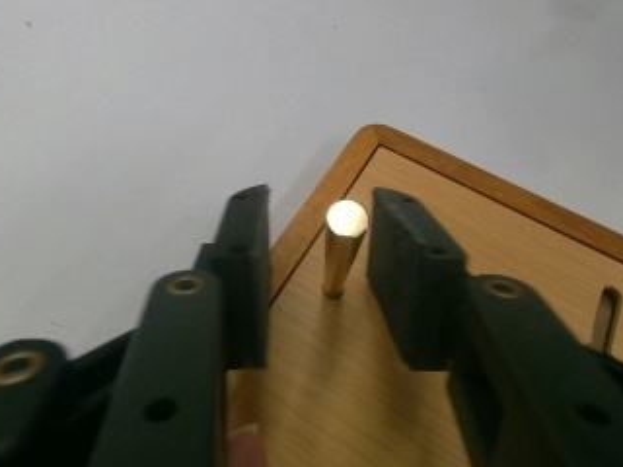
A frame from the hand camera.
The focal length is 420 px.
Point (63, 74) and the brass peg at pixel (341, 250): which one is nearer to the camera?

The brass peg at pixel (341, 250).

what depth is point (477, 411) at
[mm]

~70 millimetres.

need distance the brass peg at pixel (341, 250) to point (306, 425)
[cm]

~5.3 centimetres.

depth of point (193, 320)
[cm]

~6.6 centimetres.

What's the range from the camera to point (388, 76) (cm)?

~18.7 centimetres.

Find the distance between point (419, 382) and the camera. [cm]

~10.6 centimetres.

